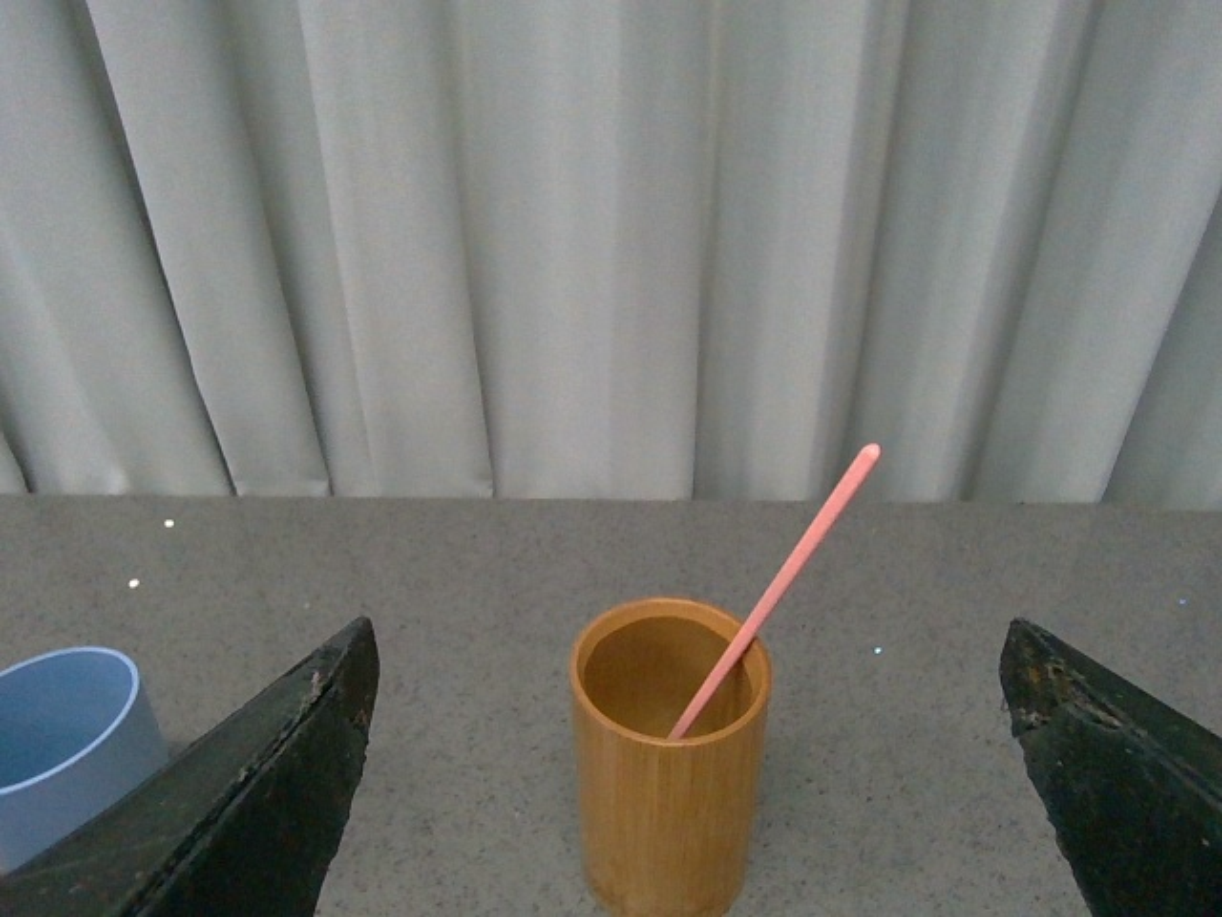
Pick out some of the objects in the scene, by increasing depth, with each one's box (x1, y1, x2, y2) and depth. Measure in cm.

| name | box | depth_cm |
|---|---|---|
| pink straw | [668, 443, 880, 739] | 29.1 |
| blue cup | [0, 648, 168, 875] | 36.4 |

